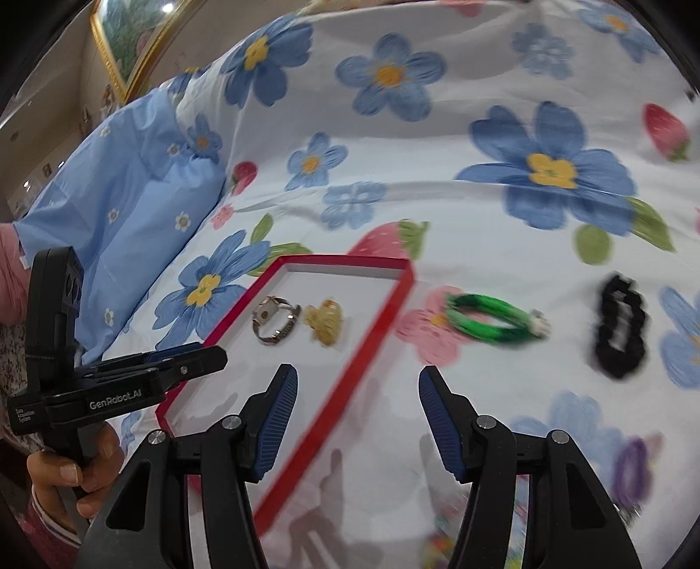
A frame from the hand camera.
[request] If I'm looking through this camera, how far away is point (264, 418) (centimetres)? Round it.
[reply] 8 cm
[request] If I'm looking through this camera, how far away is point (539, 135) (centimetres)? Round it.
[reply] 28 cm
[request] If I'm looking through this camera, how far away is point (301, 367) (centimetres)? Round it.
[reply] 25 cm
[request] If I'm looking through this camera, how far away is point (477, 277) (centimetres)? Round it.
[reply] 24 cm
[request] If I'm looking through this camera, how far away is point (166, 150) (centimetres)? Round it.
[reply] 60 cm
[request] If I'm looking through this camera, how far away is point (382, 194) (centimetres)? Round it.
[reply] 37 cm
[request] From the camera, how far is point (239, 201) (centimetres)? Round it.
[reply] 57 cm
